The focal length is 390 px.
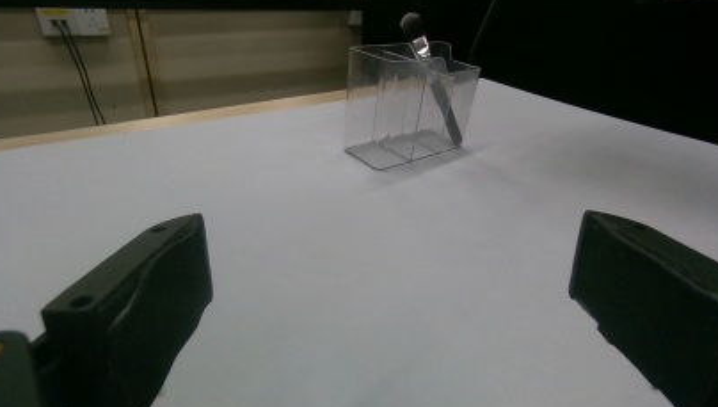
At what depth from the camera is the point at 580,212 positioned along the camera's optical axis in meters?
0.331

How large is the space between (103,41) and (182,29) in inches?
9.72

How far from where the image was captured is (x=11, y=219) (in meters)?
0.252

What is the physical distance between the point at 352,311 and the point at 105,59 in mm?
1374

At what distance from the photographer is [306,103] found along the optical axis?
58.0 centimetres

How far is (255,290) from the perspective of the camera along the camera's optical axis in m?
0.220

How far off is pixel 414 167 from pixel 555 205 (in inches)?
5.02

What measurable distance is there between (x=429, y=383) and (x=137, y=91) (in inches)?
57.42

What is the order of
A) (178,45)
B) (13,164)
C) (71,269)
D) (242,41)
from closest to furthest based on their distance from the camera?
(71,269) < (13,164) < (178,45) < (242,41)

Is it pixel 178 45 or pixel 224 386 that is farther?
pixel 178 45

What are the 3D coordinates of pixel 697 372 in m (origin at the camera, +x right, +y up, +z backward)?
(0.054, -0.027, -0.062)

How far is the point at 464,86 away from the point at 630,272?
1.097ft

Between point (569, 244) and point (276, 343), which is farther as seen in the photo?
point (569, 244)

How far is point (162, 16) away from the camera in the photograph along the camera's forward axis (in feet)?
4.124

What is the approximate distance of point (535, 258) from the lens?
0.269 m

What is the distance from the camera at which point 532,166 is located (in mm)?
403

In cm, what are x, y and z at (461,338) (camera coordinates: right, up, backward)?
(5.4, -7.1, -20.4)

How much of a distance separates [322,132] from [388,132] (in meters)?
0.112

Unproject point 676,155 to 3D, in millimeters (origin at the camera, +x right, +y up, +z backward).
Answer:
(376, 57, -459)

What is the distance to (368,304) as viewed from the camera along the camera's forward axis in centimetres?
21.8

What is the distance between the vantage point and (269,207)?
0.968 feet

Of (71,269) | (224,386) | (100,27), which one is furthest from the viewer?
(100,27)

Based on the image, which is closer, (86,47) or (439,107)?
(439,107)
